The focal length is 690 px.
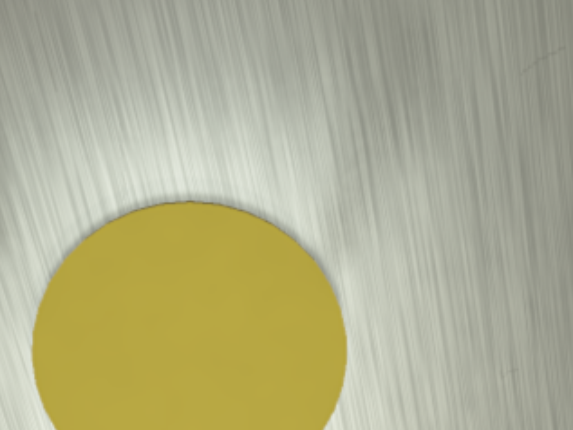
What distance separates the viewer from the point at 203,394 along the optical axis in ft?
0.686

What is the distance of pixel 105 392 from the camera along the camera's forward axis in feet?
0.673

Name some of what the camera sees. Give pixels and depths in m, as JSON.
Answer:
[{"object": "coaster", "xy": [188, 351], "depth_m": 0.206}]

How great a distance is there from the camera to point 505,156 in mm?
213

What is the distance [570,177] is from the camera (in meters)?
0.216

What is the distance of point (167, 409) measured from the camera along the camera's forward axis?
0.208 m

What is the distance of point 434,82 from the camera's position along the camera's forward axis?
207 millimetres

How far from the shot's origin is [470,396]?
224mm
